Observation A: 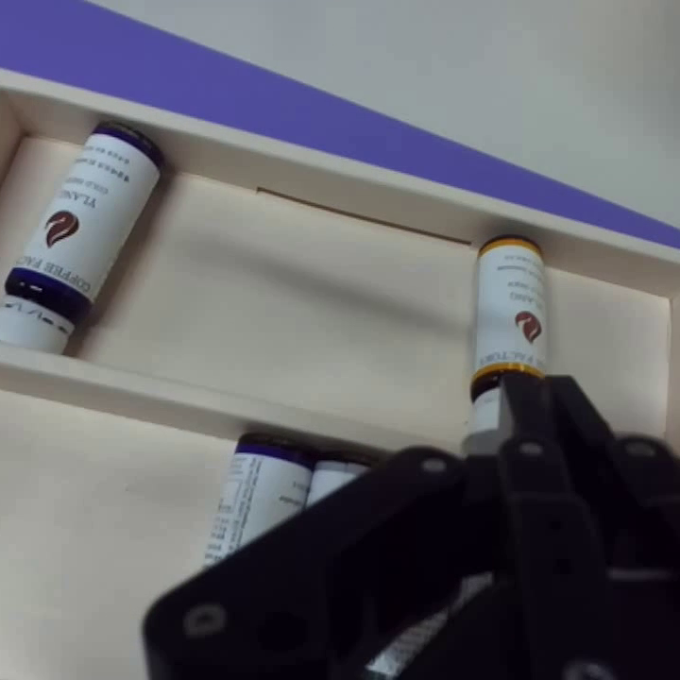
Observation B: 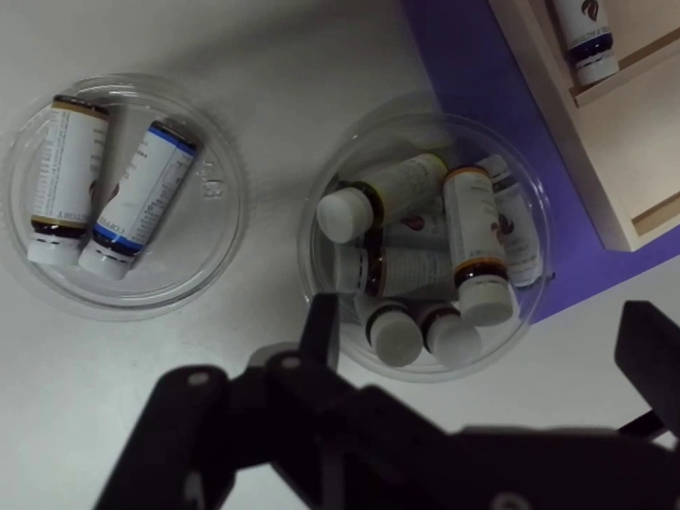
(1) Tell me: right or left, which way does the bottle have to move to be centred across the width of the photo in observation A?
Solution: Right
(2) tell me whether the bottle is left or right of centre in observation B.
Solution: Right
